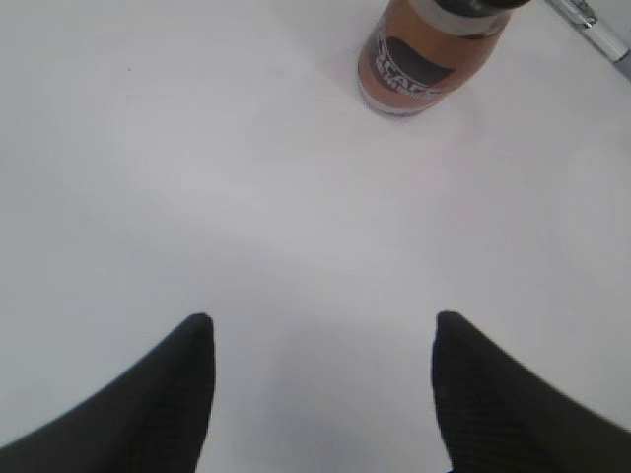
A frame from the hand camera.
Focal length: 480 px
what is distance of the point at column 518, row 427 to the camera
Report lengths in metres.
0.075 m.

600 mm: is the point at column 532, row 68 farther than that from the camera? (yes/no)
No.

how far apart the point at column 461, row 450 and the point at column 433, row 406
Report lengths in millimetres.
220 mm.

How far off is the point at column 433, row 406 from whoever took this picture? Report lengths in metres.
0.306 m.

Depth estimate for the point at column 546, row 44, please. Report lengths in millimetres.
326 mm.

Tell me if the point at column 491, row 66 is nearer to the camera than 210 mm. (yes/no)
No.

